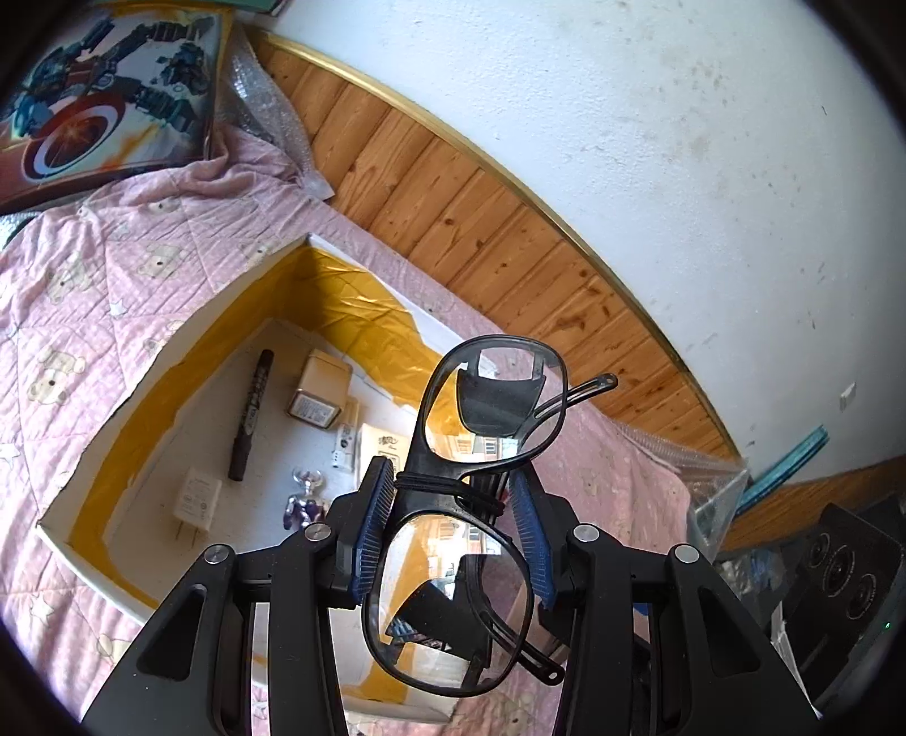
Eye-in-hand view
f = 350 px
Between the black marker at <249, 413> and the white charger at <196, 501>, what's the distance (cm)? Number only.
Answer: 9.3
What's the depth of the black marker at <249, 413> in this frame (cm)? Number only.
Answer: 26.0
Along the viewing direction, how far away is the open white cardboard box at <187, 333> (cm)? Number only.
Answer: 16.7
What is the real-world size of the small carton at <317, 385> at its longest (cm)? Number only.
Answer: 6.5
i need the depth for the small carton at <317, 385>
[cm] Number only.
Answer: 28.7
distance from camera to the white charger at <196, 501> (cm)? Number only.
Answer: 18.7
